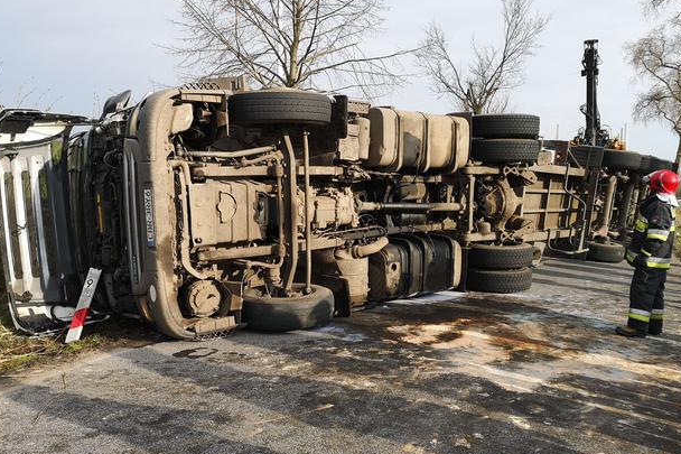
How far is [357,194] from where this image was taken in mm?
6022

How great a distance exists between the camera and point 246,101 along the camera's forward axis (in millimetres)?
4493

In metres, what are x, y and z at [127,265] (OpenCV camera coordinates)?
(-1.85, 0.33, 4.58)

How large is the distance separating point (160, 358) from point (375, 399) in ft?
5.73

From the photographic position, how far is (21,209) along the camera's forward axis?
4.59 meters

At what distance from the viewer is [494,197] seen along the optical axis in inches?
276

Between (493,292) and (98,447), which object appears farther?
(493,292)

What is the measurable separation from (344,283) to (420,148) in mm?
1817

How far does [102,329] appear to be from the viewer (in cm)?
477

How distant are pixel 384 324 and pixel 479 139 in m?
3.02

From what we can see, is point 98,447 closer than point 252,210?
Yes

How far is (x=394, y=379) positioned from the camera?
3.71m

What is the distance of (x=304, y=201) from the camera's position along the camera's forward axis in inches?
193

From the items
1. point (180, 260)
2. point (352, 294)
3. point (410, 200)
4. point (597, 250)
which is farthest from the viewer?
point (597, 250)

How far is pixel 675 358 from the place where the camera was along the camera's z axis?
443 cm

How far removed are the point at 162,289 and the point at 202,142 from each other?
4.66 feet

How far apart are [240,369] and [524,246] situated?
4714mm

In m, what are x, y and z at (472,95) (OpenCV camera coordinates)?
(4.44, -4.42, 17.78)

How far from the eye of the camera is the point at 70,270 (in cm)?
489

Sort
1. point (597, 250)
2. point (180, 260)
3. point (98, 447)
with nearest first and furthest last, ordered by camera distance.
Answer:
point (98, 447)
point (180, 260)
point (597, 250)

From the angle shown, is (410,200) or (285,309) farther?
(410,200)

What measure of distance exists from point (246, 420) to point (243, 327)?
5.92 feet

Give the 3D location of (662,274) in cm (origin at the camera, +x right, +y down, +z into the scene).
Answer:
(300, 44, 492)
